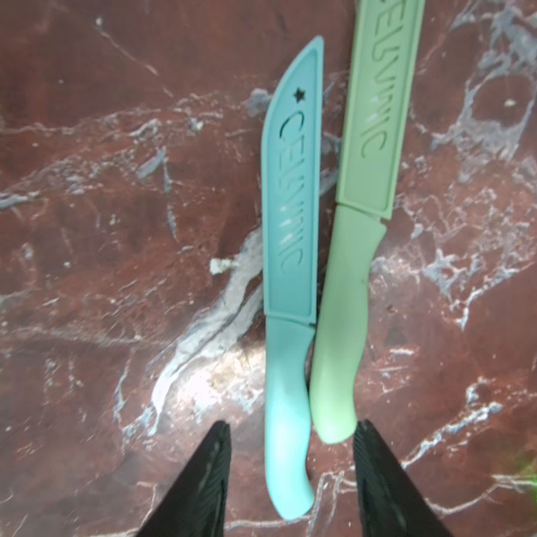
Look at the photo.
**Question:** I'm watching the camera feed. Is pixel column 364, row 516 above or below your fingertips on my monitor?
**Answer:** below

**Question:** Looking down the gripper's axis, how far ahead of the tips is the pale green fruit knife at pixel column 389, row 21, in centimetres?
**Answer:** 5.1 cm

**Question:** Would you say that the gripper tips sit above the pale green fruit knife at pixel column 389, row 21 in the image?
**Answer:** no

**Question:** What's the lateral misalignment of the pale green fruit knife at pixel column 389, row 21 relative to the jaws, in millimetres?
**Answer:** 29 mm to the right

